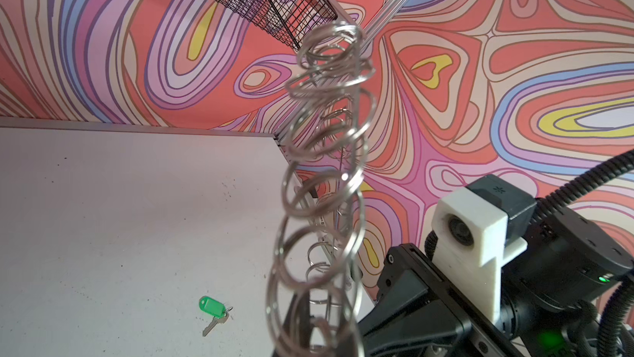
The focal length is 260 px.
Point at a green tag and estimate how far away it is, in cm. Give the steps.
Position in the image: (212, 306)
Edge pixels: (199, 300), (225, 313)
Apparent size = √((225 − 199)² + (313 − 300)²) = 29 px
Physical size ≈ 5.0 cm
Distance from the camera = focal length × physical size / apparent size = 260 × 5.0 / 29 = 44.8 cm
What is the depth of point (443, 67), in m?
0.733
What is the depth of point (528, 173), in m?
0.634
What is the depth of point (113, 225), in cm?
42.6
